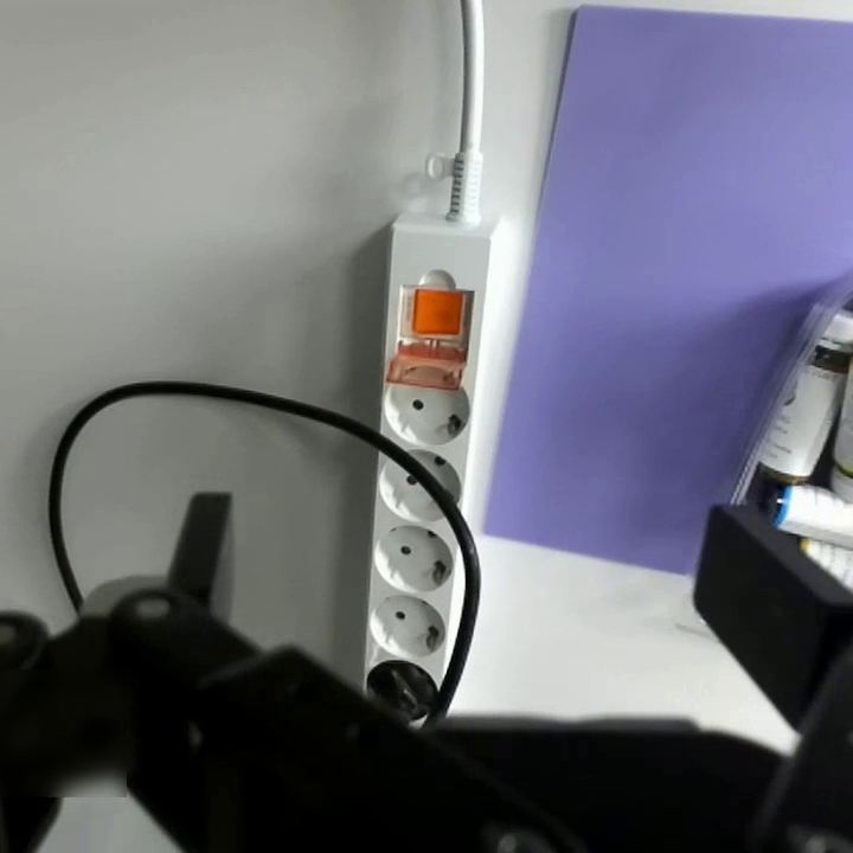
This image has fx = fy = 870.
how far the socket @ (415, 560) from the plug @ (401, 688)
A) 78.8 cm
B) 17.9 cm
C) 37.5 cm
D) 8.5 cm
D
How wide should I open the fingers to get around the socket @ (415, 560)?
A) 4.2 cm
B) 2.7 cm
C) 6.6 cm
A
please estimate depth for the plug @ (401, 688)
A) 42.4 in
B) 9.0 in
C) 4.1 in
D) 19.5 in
D
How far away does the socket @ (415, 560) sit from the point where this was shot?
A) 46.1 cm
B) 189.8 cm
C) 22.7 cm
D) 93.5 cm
A
